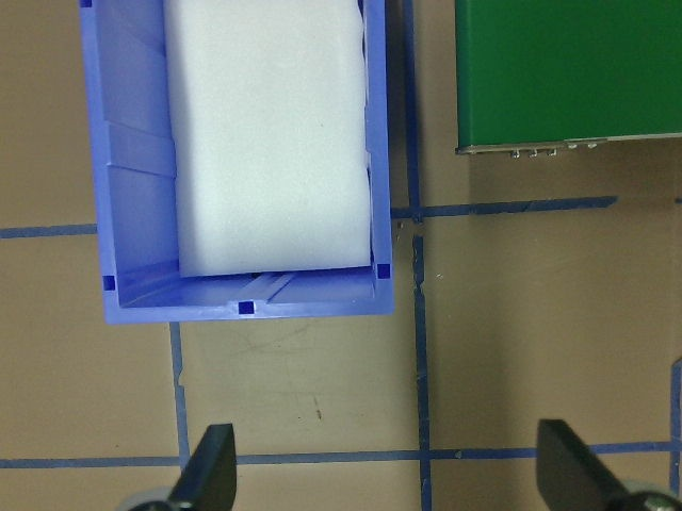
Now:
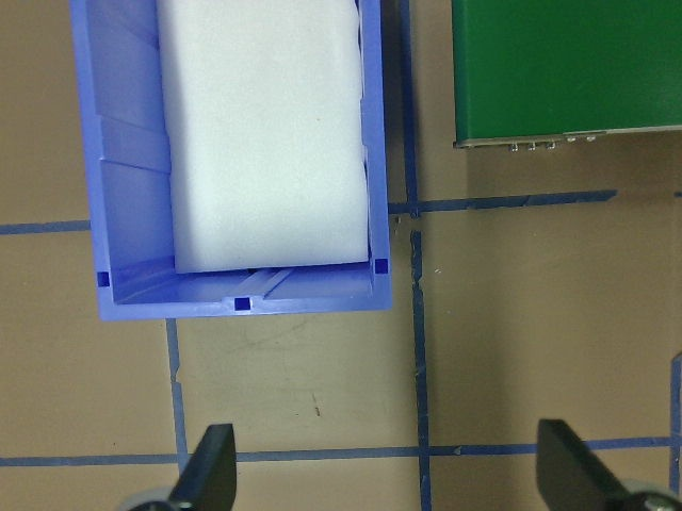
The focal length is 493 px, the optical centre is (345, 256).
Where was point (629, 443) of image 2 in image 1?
[629, 448]
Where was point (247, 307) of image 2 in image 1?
[251, 311]
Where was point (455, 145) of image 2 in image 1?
[457, 151]
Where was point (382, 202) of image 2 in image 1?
[384, 207]
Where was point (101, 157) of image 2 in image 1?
[109, 162]
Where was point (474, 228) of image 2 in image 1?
[476, 233]
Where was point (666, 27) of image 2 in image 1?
[666, 36]
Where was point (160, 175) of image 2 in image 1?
[165, 179]
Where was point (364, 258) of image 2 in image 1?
[367, 262]
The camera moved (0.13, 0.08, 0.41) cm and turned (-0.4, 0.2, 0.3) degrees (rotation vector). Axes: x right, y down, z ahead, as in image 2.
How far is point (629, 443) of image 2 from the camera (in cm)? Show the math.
Same point in image 1: (629, 448)
Lens distortion: small
Corrected for the turn = (629, 448) rotated by (0.4, -0.2, -0.3) degrees = (627, 442)
Shift in x = 627 - 629 = -2 px, too small to triangulate
Estimated depth ≈ 46.9 cm
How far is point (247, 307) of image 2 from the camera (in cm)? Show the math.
Same point in image 1: (251, 311)
Lens distortion: small
Corrected for the turn = (251, 311) rotated by (0.4, -0.2, -0.3) degrees = (250, 308)
Shift in x = 250 - 247 = 3 px, too small to triangulate
Estimated depth ≈ 33.0 cm
